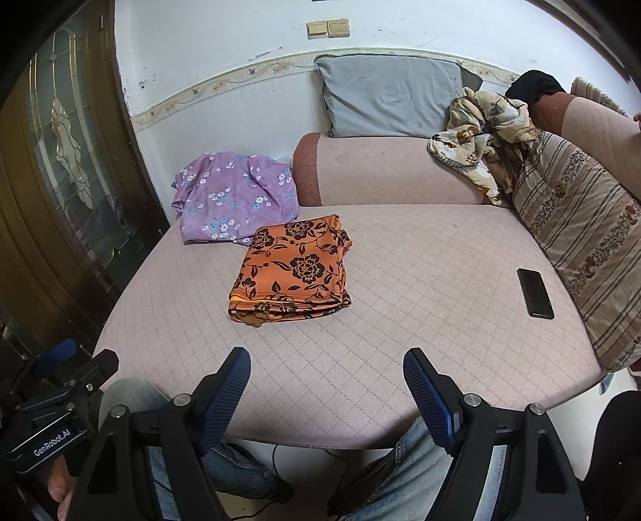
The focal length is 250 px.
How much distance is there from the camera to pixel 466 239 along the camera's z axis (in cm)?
62.0

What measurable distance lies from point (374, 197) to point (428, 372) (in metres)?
0.81

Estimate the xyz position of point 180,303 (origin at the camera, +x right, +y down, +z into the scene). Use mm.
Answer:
(-359, 55, 546)

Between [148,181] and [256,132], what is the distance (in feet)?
2.13

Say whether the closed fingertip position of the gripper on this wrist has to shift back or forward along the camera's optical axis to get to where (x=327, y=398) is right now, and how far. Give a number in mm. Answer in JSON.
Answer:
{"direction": "forward", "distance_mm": 236}

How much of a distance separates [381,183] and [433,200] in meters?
0.20

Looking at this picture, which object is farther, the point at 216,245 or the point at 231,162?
the point at 231,162

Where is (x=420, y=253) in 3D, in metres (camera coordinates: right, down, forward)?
(0.248, -0.073, 0.594)

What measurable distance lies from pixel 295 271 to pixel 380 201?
477mm

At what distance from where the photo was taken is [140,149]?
88.6 cm

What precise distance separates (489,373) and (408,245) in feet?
1.27

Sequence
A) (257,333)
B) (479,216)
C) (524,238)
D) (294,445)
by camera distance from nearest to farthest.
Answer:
(294,445)
(257,333)
(524,238)
(479,216)

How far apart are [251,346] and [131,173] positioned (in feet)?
3.85

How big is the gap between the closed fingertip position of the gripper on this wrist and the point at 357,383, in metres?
0.28

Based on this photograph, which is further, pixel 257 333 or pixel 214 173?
pixel 214 173

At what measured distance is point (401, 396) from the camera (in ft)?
1.14

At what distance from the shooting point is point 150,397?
1.006 feet

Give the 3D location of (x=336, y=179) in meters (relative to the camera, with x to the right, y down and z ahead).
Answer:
(0.045, -0.353, 0.802)

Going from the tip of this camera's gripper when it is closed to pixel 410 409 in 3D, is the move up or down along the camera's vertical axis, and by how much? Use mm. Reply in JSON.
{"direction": "down", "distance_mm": 162}

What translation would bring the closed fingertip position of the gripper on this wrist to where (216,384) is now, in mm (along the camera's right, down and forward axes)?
(-42, 3, -47)

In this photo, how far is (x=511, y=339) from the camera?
0.38 m

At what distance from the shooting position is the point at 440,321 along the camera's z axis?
44.0cm

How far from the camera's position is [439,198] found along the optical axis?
2.576 feet

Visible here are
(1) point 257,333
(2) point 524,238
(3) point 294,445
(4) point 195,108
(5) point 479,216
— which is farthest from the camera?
(4) point 195,108

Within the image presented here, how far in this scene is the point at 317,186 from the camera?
2.681 feet

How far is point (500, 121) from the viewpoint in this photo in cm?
55.6

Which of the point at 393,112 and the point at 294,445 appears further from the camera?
the point at 393,112
